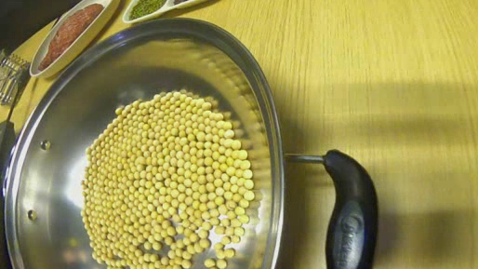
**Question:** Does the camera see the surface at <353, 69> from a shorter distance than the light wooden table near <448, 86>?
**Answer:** No.

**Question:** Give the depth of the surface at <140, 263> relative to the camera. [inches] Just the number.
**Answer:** 8.7

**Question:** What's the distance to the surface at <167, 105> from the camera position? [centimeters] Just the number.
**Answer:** 26.3

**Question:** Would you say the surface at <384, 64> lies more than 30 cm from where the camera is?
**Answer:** No.

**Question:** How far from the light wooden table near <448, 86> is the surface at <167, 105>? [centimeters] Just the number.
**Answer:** 22.6

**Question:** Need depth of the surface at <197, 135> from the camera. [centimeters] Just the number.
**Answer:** 23.8

